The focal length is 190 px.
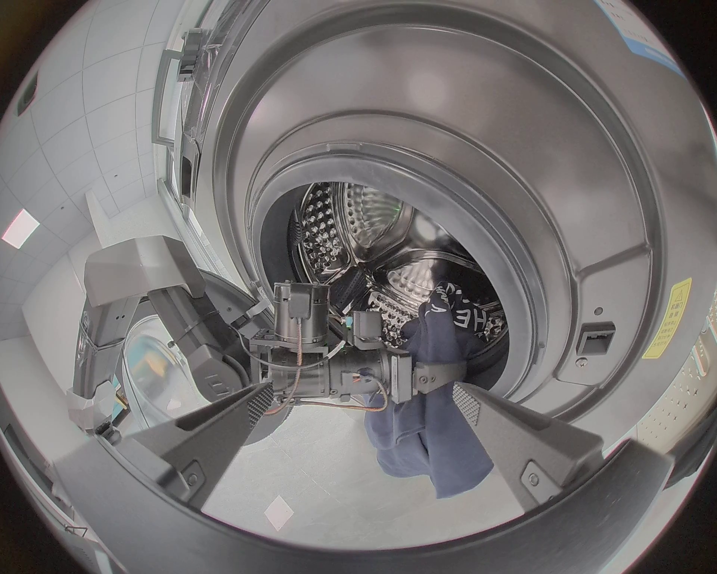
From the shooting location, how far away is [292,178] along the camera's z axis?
119mm

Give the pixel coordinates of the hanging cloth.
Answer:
(425, 448)

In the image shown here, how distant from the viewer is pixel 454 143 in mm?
66

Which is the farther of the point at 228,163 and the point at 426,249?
the point at 426,249

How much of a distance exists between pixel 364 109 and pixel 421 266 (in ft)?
1.33

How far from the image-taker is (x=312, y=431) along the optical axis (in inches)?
23.01

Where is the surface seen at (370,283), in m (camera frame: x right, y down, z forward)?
(0.034, -0.008, 0.561)

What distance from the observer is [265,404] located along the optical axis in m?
0.09

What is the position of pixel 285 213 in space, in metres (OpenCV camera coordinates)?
(-0.081, -0.079, 0.199)

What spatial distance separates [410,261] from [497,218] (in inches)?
15.55

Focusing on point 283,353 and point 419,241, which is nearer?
point 283,353

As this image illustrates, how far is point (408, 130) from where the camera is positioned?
7.2 cm

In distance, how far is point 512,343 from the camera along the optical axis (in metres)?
0.10

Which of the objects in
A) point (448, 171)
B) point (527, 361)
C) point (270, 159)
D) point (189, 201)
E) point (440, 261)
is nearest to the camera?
point (448, 171)

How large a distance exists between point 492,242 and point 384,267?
44.7cm

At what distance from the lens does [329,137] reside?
0.09 meters

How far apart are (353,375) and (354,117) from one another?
0.19 m

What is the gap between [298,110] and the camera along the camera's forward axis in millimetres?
89
